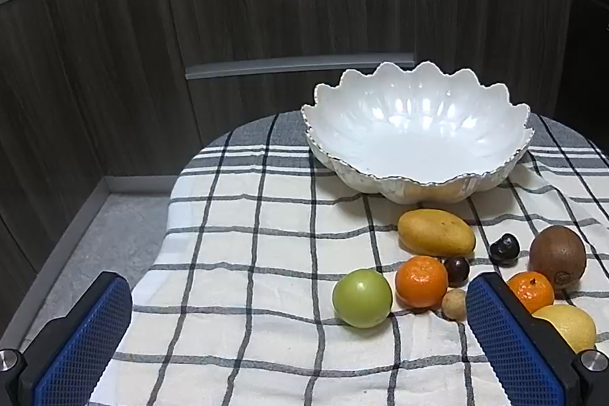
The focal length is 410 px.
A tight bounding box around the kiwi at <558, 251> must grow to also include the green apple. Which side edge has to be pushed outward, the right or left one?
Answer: Left
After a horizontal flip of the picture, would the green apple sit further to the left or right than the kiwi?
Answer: Right
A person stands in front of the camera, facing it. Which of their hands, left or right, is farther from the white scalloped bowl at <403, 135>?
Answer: Right
